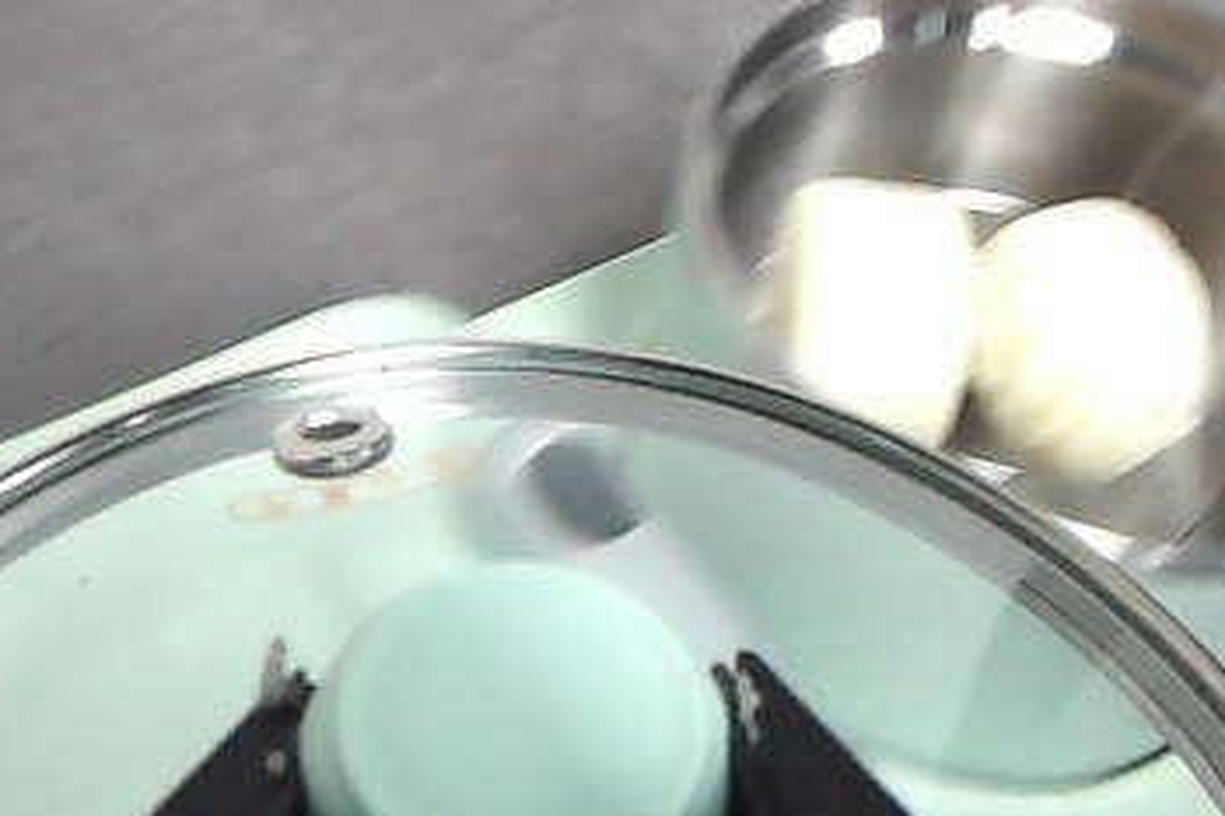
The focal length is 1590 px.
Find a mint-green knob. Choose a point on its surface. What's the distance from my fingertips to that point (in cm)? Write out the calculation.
Where the fingertips would meet: pixel (532, 720), depth ≈ 12.3 cm
Mint-green knob: pixel (512, 747), depth ≈ 10.3 cm
Forward = object depth - fingertip depth = 10.3 - 12.3 = -2.0 cm
Right of the fingertips ≈ -0.1 cm
Down from the fingertips ≈ -0.3 cm
Total distance = sqrt(forward^2 + right^2 + down^2) = sqrt((-2.0)^2 + (-0.1)^2 + (-0.3)^2) = 2.0 cm
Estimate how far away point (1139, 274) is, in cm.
32.7
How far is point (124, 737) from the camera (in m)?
0.209
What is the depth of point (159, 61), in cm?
52.2
